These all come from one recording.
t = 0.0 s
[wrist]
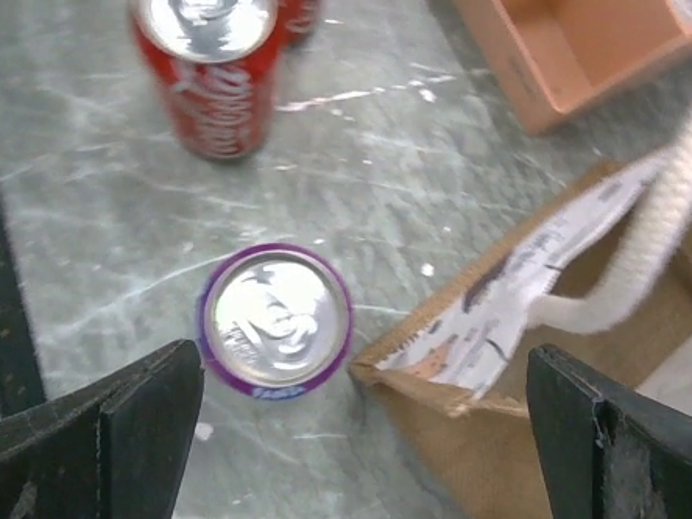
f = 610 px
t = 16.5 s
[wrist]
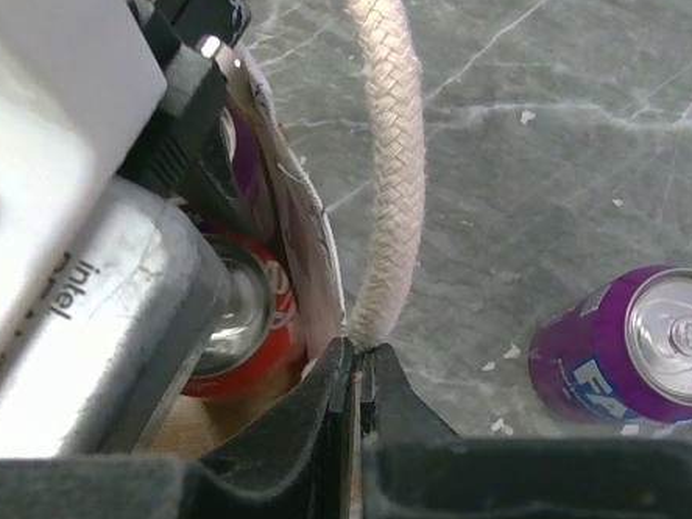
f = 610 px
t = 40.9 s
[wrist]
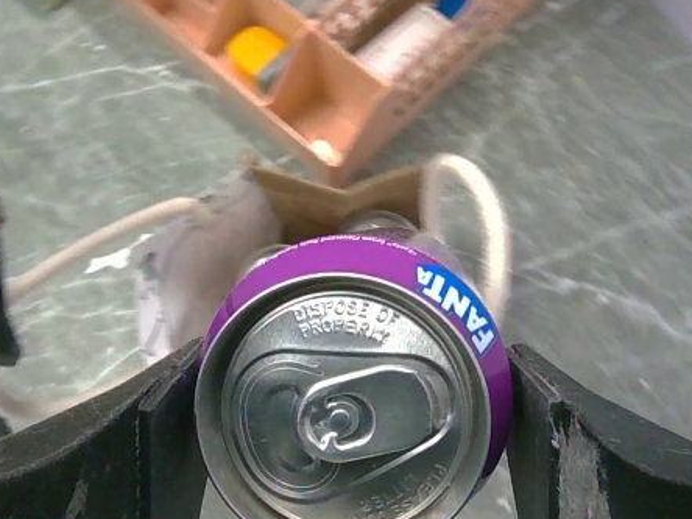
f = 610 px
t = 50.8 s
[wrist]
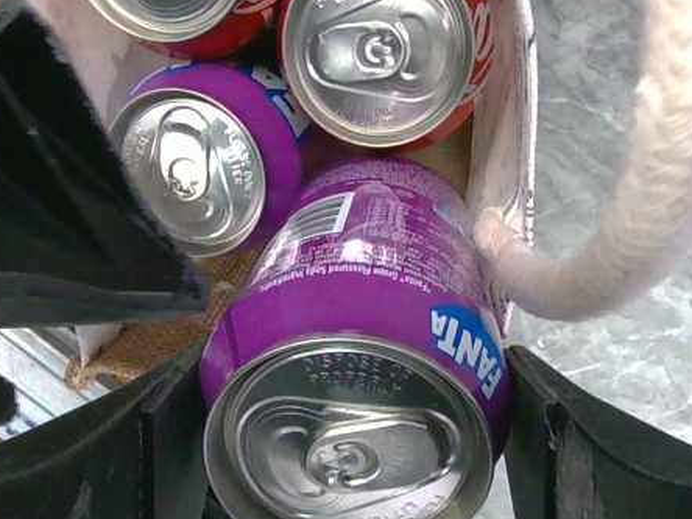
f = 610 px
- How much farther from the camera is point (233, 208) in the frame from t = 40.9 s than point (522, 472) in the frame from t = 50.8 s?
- 28.2 cm
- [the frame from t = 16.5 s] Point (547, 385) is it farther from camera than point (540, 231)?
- no
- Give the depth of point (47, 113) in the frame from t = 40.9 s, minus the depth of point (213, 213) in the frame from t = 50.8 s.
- 36.4 cm
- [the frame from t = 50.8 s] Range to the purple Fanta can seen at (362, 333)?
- about 10.5 cm
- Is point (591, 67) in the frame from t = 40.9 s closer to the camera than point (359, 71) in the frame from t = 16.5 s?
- no
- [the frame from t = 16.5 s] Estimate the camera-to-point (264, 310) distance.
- about 22.7 cm
